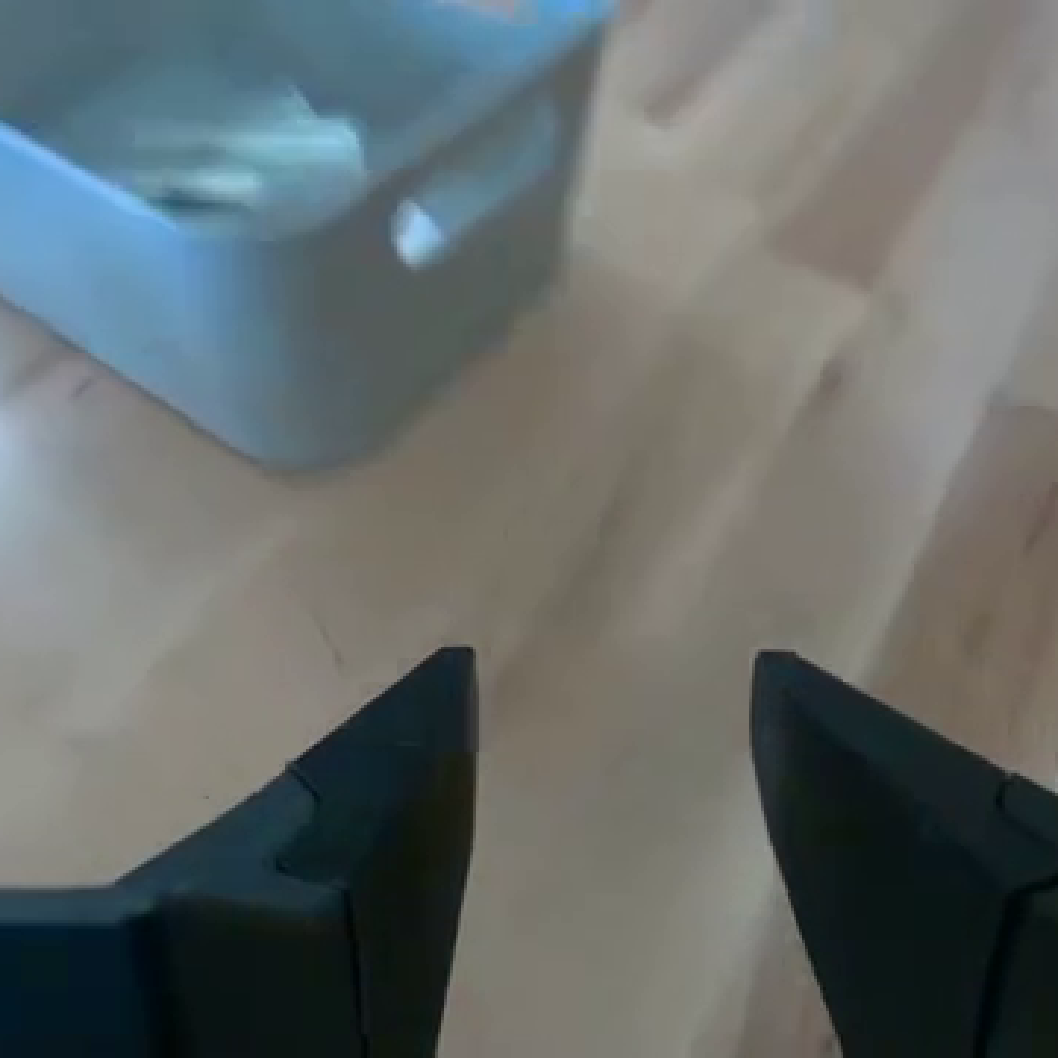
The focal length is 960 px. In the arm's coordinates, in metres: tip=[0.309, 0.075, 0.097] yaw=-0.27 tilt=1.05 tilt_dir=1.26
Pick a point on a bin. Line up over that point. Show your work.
Bin: at (292, 312)
Spot straight below the gripper: (564, 954)
Error right in the image ≈ -0.060 m
Error up in the image ≈ 0.104 m
Image right, in the arm's axes = (cos(yaw), sin(yaw)) = (cos(-0.27), sin(-0.27)) = (0.964, -0.267)
Image up, in the arm's axes = (-sin(yaw), cos(yaw)) = (0.267, 0.964)
Move = error right · image right + error up · image up = -0.060 · (0.964, -0.267) + 0.104 · (0.267, 0.964) = (-0.030, 0.116) m
New position = tip + move = (0.309, 0.075) + (-0.030, 0.116) = (0.279, 0.191) m
Distance to move = √((-0.030)² + 0.116²) = 0.120 m
Lined up before moving (within 0.02 m)? 0.120 ≥ 0.02, so no
